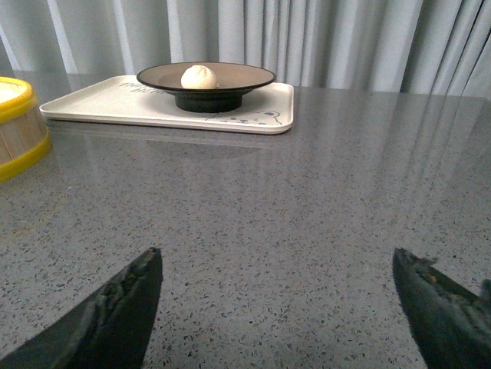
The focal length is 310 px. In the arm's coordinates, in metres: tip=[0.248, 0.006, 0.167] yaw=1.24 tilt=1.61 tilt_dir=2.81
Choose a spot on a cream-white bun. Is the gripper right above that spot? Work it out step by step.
Cream-white bun: at (198, 77)
Where the gripper would land: below the picture
Error right in the picture ≈ -0.085 m
Error up in the picture ≈ 0.429 m
Picture right, in the arm's axes = (cos(yaw), sin(yaw)) = (cos(1.24), sin(1.24)) = (0.325, 0.946)
Picture up, in the arm's axes = (-sin(yaw), cos(yaw)) = (-0.946, 0.325)
Move = error right * picture right + error up * picture up = -0.085 * (0.325, 0.946) + 0.429 * (-0.946, 0.325) = (-0.433, 0.059) m
Target = tip + move = (0.248, 0.006) + (-0.433, 0.059) = (-0.185, 0.065) m
Distance to move = sqrt((-0.433)^2 + 0.059^2) = 0.437 m
Lined up (within 0.02 m)? 0.437 >= 0.02, so no
